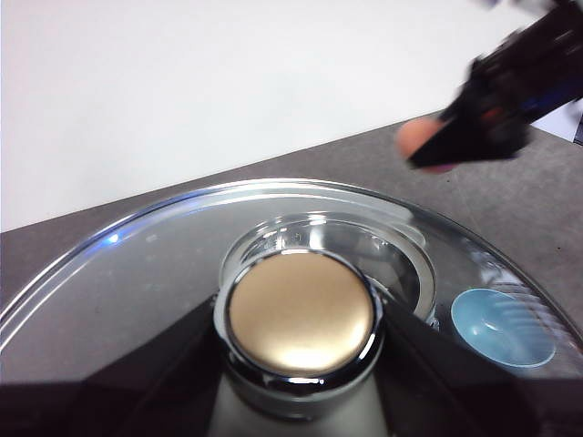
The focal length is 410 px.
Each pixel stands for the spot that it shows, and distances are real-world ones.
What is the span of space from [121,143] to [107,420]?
2.629ft

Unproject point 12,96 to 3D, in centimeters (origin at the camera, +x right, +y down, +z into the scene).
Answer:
(-45.3, -19.4, 65.7)

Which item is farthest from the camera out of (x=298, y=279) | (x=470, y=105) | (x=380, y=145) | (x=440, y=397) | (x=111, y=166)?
(x=380, y=145)

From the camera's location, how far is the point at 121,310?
0.654ft

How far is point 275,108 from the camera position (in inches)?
35.48

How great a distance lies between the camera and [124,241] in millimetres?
215

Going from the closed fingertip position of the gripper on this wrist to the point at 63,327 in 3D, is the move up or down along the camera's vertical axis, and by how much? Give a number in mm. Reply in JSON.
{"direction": "down", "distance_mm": 21}

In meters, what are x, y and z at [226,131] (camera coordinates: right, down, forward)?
(-0.152, -0.186, 0.877)

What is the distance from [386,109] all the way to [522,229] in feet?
1.580

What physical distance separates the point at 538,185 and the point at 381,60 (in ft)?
1.430

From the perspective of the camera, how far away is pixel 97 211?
0.814 m

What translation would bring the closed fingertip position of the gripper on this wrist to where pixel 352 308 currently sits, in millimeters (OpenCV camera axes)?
(13, -5, -33)

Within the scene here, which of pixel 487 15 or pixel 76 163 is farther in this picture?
pixel 487 15

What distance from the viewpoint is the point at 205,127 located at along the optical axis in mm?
848

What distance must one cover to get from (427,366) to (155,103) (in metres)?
0.787

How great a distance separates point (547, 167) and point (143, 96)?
817 millimetres

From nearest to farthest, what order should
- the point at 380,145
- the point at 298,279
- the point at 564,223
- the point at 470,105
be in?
the point at 298,279, the point at 470,105, the point at 564,223, the point at 380,145

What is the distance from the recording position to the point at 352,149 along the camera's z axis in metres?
0.972

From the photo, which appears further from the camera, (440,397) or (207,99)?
(207,99)

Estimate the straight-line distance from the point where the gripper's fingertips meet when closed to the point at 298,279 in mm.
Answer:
29

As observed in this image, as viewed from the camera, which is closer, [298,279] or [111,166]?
[298,279]

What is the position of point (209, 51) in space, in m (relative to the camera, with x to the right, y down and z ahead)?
(-0.165, -0.311, 0.768)

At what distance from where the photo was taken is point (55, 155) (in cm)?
73.5

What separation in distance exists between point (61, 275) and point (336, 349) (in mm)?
158

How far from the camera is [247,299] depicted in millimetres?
101

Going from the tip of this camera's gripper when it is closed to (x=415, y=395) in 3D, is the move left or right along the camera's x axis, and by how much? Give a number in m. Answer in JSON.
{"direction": "right", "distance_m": 0.026}

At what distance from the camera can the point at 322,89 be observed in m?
0.930
